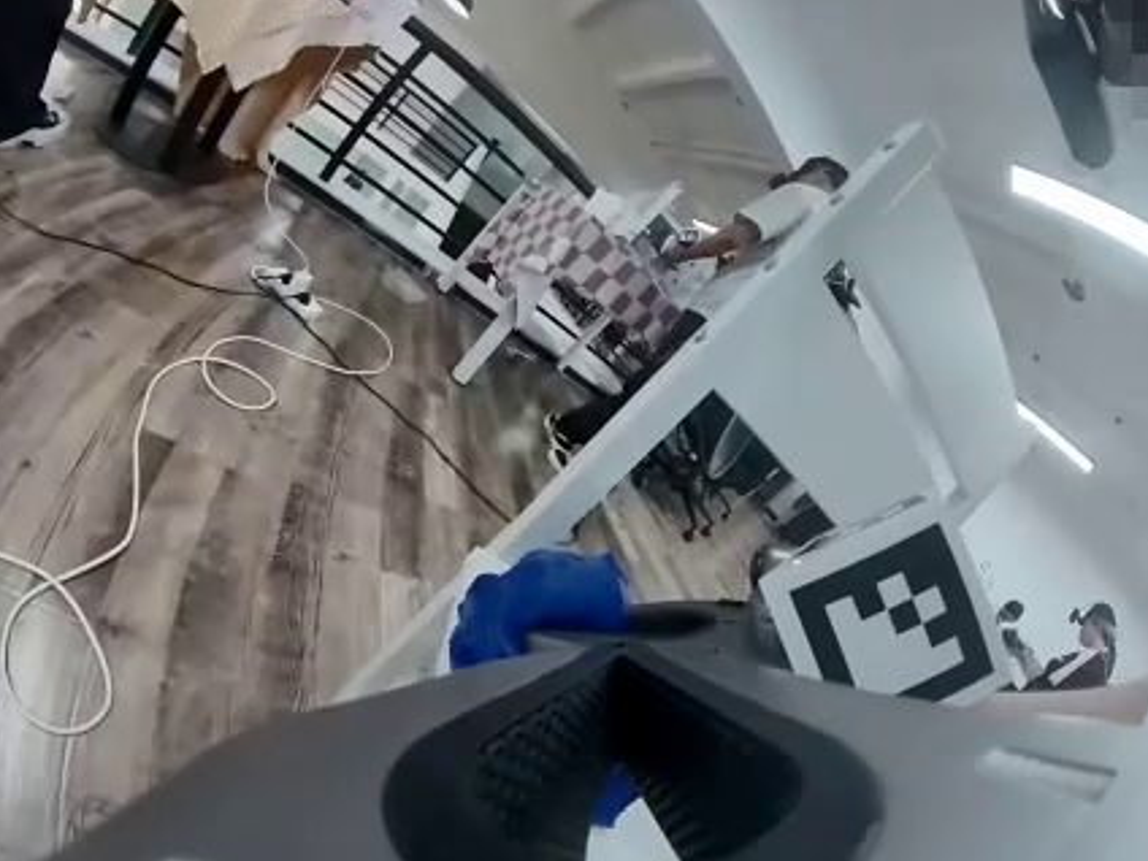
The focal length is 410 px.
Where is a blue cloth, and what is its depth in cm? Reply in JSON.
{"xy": [553, 588], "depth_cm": 19.8}
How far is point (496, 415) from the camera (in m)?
1.449
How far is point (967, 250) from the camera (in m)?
0.241
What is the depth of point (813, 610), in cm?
11.3
